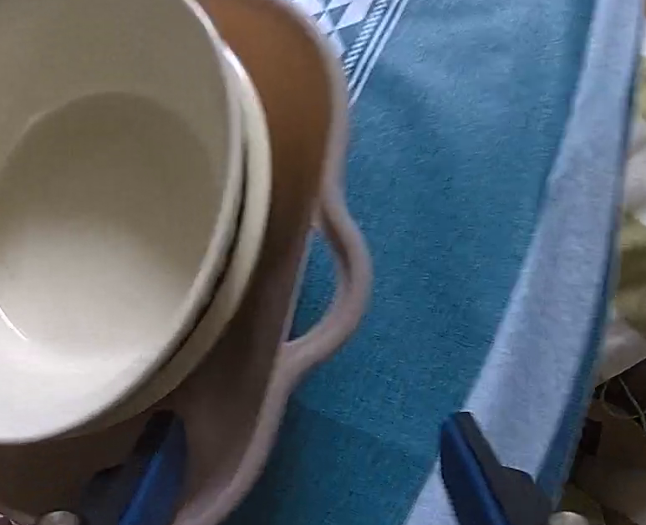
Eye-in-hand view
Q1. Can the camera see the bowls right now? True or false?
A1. true

